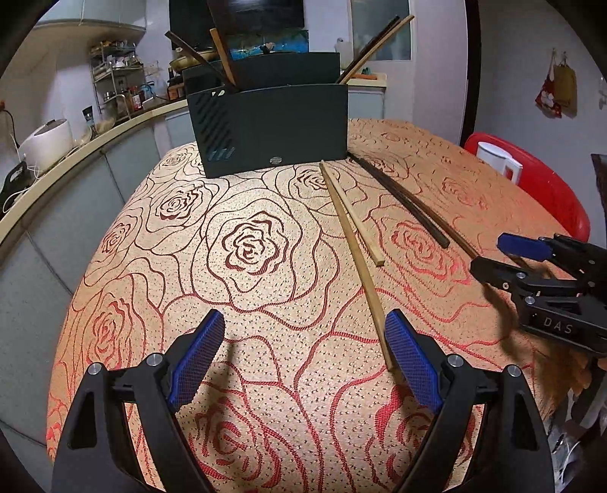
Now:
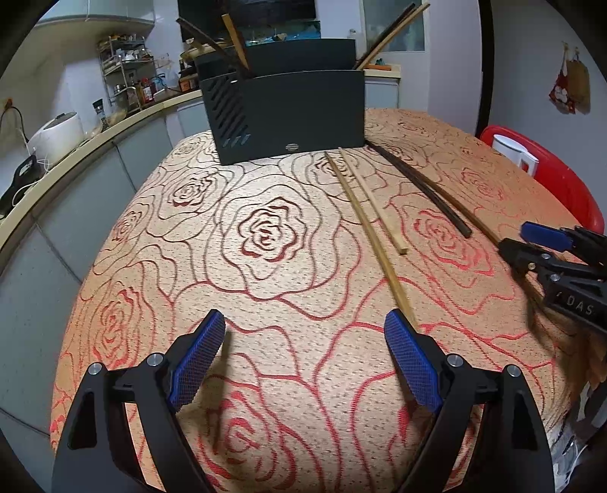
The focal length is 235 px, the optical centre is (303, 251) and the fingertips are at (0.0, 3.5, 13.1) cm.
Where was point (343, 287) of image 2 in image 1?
[321, 298]
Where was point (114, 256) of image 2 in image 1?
[104, 268]
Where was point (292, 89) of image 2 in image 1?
[276, 103]
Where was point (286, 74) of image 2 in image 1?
[270, 89]
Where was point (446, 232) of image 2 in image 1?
[424, 243]
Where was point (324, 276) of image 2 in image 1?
[304, 288]
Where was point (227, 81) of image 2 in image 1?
[213, 95]
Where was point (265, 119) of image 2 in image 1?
[249, 133]
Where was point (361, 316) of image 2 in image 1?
[338, 326]
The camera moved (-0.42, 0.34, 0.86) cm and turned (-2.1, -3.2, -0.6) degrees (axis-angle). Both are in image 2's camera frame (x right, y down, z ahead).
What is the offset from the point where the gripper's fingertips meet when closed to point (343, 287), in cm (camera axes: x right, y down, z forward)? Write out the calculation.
In image 1: (321, 298)
Lens distortion: small
With the camera's turn undone = (321, 298) rotated by (2.1, 3.2, 0.6) degrees = (334, 290)
Disparity in x = 334 − 343 = -9 px, too small to triangulate
Estimated depth ≈ 14.0 cm
Right of the camera = (x − centre x) × depth ÷ focal length = (343 − 303) × 14.0 ÷ 235 = 2.4 cm
Down from the camera = (y − centre y) × depth ÷ focal length = (287 − 251) × 14.0 ÷ 235 = 2.1 cm
Offset = (right, down, depth) − fingertips = (2.4, 2.1, 14.0) − (0.0, 3.5, 13.1) = (2.4, -1.4, 0.9) cm
If I closed now, would that point be between the fingertips? maybe
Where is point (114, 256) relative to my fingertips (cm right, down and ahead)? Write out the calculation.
In image 1: (104, 268)
Lens distortion: too large to triangulate
Estimated depth ≈ 18.3 cm
Right of the camera ≈ -19.4 cm
Down from the camera ≈ 0.5 cm
Offset = (right, down, depth) − fingertips = (-19.4, 0.5, 18.3) − (0.0, 3.5, 13.1) = (-19.4, -3.0, 5.2) cm
If I closed now, would that point be between the fingertips? no
